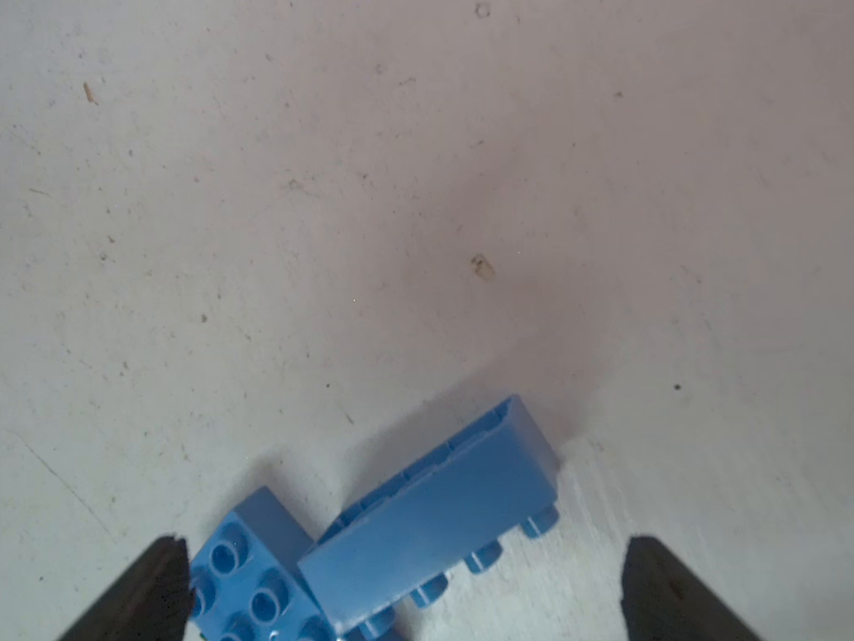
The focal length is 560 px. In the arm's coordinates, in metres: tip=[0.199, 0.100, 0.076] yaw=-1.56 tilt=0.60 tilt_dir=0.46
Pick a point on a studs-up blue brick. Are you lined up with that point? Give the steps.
Studs-up blue brick: at (292, 621)
Going straight down, the gripper lands at: (441, 489)
Offset right in the image ~ -0.044 m
Offset up in the image ~ -0.042 m
Image right, in the arm's axes = (cos(yaw), sin(yaw)) = (cos(-1.56), sin(-1.56)) = (0.011, -1.000)
Image up, in the arm's axes = (-sin(yaw), cos(yaw)) = (1.000, 0.011)
Move = offset right * image right + offset up * image up = -0.044 * (0.011, -1.000) + (-0.042) * (1.000, 0.011) = (-0.042, 0.044) m
Goal = tip + move = (0.199, 0.100) + (-0.042, 0.044) = (0.157, 0.144) m
Distance to move = sqrt((-0.042)**2 + 0.044**2) = 0.061 m
Lined up (within 0.02 m)? 0.061 >= 0.02, so no
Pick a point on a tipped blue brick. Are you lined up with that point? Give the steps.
Tipped blue brick: at (436, 509)
Going straight down, the gripper lands at: (441, 489)
Offset right in the image ~ -0.001 m
Offset up in the image ~ -0.005 m
Image right, in the arm's axes = (cos(yaw), sin(yaw)) = (cos(-1.56), sin(-1.56)) = (0.011, -1.000)
Image up, in the arm's axes = (-sin(yaw), cos(yaw)) = (1.000, 0.011)
Move = offset right * image right + offset up * image up = -0.001 * (0.011, -1.000) + (-0.005) * (1.000, 0.011) = (-0.005, 0.001) m
Goal = tip + move = (0.199, 0.100) + (-0.005, 0.001) = (0.194, 0.101) m
Distance to move = sqrt((-0.005)**2 + 0.001**2) = 0.005 m
Lined up (within 0.02 m)? 0.005 < 0.02, so yes
